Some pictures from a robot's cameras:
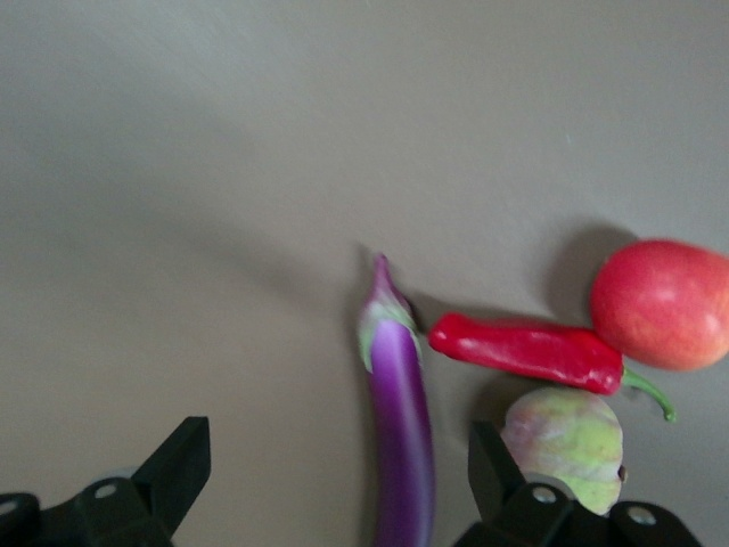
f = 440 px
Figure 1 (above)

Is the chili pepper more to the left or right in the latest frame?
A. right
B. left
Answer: A
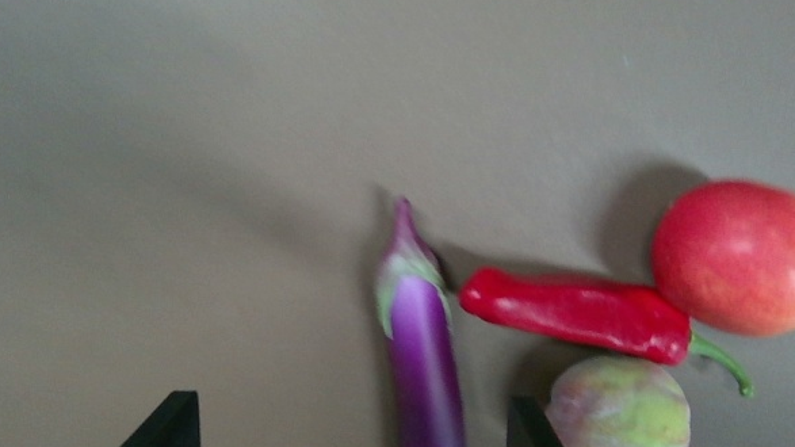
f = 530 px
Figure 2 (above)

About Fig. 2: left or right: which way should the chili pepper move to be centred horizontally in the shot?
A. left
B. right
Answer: A
